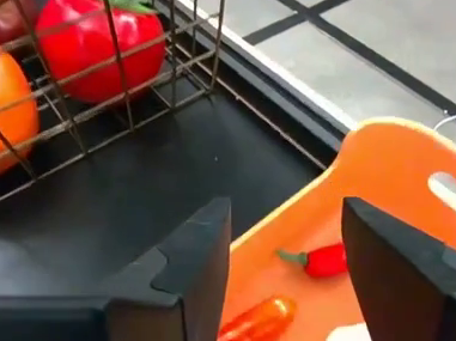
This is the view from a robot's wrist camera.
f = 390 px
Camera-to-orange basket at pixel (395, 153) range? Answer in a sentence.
The orange basket at pixel (395, 153) appears at a camera distance of 17.1 centimeters.
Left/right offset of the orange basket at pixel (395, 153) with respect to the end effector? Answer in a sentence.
To line the gripper up with the orange basket at pixel (395, 153), it needs to move 5.0 centimeters to the right.
